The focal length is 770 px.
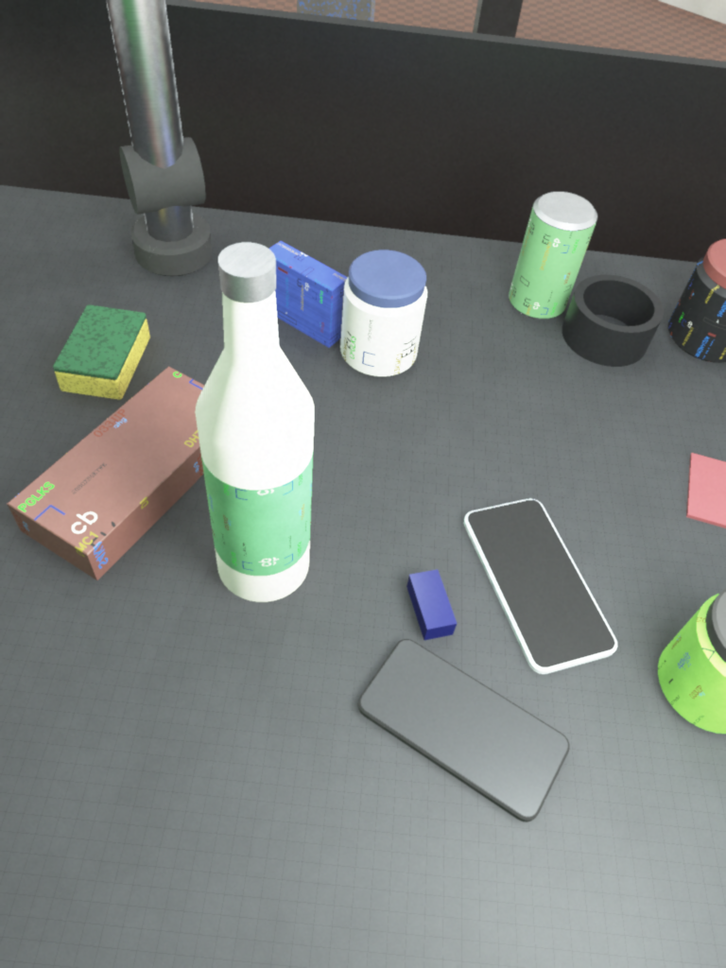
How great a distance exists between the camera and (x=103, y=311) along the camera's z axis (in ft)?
2.520

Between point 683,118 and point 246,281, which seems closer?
point 246,281

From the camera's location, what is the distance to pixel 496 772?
0.540 metres

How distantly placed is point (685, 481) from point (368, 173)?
67.6 cm

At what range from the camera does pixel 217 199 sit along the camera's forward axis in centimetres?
118.3

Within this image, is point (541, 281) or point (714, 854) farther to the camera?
point (541, 281)

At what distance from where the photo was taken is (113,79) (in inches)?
41.35

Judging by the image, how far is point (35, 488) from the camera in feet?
2.040

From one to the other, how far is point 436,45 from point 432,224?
26.0 centimetres

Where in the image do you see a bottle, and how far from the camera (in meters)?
(256,439), 0.467 meters

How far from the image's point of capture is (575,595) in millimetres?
635

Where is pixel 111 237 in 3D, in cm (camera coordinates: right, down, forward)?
(-29.5, -28.8, 89.5)

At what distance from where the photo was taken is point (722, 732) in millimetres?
571

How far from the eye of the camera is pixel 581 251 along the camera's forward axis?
797mm

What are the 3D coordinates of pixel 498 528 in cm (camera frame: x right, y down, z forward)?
(11.9, 3.9, 67.0)

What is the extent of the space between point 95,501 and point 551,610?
38.1 cm

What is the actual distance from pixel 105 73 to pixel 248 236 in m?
0.364

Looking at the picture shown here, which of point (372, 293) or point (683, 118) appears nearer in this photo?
point (372, 293)
